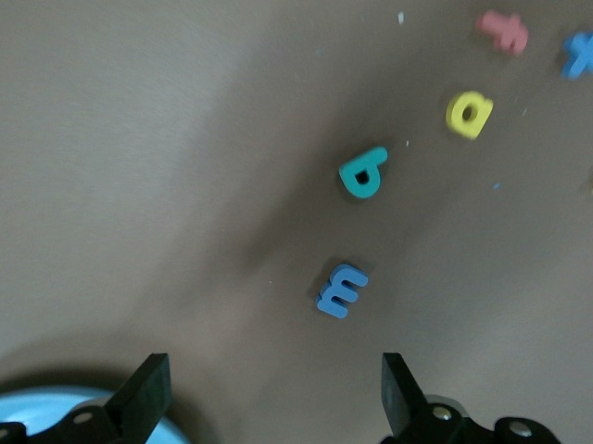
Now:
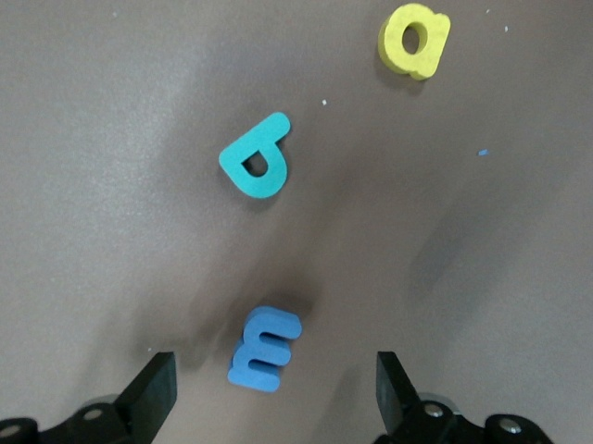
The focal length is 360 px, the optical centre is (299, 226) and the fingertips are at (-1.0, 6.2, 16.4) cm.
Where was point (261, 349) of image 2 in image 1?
[341, 290]
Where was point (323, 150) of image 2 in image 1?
[403, 173]
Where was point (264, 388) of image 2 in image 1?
[337, 315]
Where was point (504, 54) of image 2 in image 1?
[520, 128]
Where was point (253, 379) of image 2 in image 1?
[332, 309]
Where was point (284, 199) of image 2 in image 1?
[375, 201]
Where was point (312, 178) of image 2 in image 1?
[393, 189]
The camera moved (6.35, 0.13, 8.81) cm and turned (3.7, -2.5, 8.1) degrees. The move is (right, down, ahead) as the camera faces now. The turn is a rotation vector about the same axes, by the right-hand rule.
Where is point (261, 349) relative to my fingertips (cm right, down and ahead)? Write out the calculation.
Same point in image 1: (341, 290)
Lens distortion: small
Without the rotation = (341, 290) rotated by (-3.7, 2.5, -8.1) degrees = (368, 307)
Disparity in x = 368 − 261 = 107 px
Pixels from centre = 368 − 299 = 69 px
Depth = (focal length × move right − pixels from centre × move ahead) ÷ disparity = (360 × 6.35 − 69 × 8.81) ÷ 107 = (2286 − 607.89) ÷ 107 = 1678.11 ÷ 107 = 15.7 cm
Right of the camera = (x − centre x) × depth ÷ focal length = (261 − 299) × 15.7 ÷ 360 = -1.7 cm
Down from the camera = (y − centre y) × depth ÷ focal length = (349 − 226) × 15.7 ÷ 360 = 5.4 cm
From the fingertips = (right, down, depth) − fingertips = (-1.7, 5.4, 15.7) − (-1.0, 6.2, 16.4) = (-0.7, -0.8, -0.7) cm
Between the fingers? yes
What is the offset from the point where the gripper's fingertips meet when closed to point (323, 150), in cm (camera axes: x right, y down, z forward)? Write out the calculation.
Same point in image 1: (403, 173)
Lens distortion: small
Without the rotation = (403, 173) rotated by (-3.7, 2.5, -8.1) degrees = (412, 181)
Disparity in x = 412 − 323 = 89 px
Pixels from centre = 412 − 299 = 113 px
Depth = (focal length × move right − pixels from centre × move ahead) ÷ disparity = (360 × 6.35 − 113 × 8.81) ÷ 89 = (2286 − 995.53) ÷ 89 = 1290.47 ÷ 89 = 14.5 cm
Right of the camera = (x − centre x) × depth ÷ focal length = (323 − 299) × 14.5 ÷ 360 = 1.0 cm
Down from the camera = (y − centre y) × depth ÷ focal length = (150 − 226) × 14.5 ÷ 360 = -3.1 cm
From the fingertips = (right, down, depth) − fingertips = (1.0, -3.1, 14.5) − (-1.0, 6.2, 16.4) = (2.0, -9.3, -1.9) cm
Between the fingers? no
